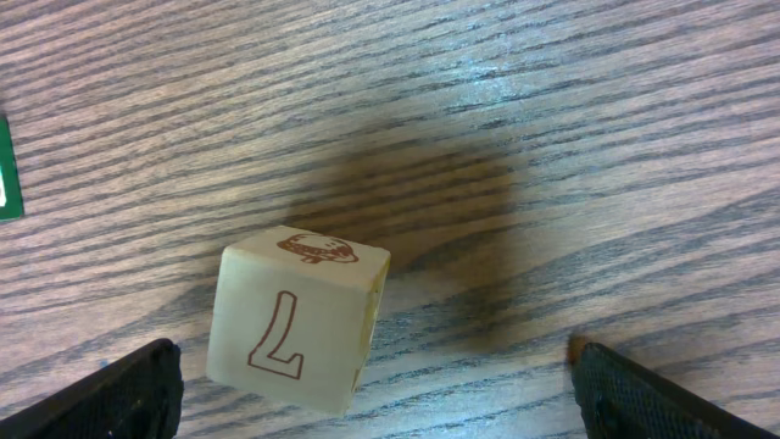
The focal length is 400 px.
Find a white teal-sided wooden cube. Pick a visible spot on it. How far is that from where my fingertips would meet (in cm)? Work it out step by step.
Where the fingertips would meet: pixel (385, 363), depth ~ 9.5 cm
White teal-sided wooden cube: pixel (301, 278), depth ~ 7.6 cm
Ahead = object depth - fingertip depth = 7.6 - 9.5 = -1.9 cm
Right of the fingertips ~ -1.6 cm
Down from the fingertips ~ -2.3 cm
Straight-line distance = sqrt(ahead**2 + right**2 + down**2) = sqrt((-1.9)**2 + (-1.6)**2 + (-2.3)**2) = 3.4 cm
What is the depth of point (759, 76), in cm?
8.7
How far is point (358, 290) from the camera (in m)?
0.07
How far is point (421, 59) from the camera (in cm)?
9.6
